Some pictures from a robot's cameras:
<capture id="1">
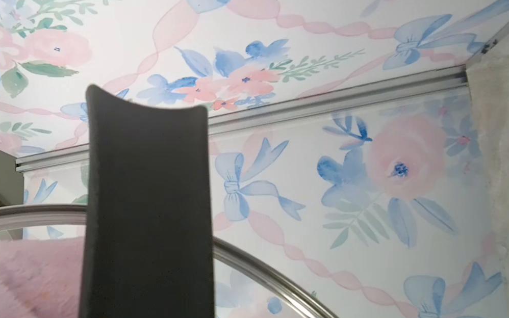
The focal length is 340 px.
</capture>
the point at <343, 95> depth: 769 mm
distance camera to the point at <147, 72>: 557 mm
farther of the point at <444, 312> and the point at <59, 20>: the point at <444, 312>
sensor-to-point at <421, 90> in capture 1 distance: 770 mm
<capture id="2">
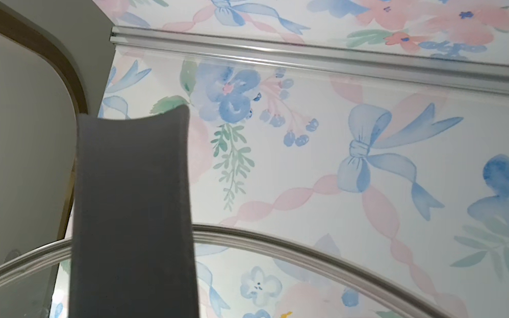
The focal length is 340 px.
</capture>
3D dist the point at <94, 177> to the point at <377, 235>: 651 mm
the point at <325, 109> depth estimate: 722 mm
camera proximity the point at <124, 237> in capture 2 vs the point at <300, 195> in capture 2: the point at <124, 237> in capture 2
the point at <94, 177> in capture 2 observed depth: 90 mm
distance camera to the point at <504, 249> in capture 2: 659 mm
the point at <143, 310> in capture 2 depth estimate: 76 mm
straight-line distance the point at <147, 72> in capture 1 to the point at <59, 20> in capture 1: 167 mm
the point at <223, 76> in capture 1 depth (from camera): 623 mm
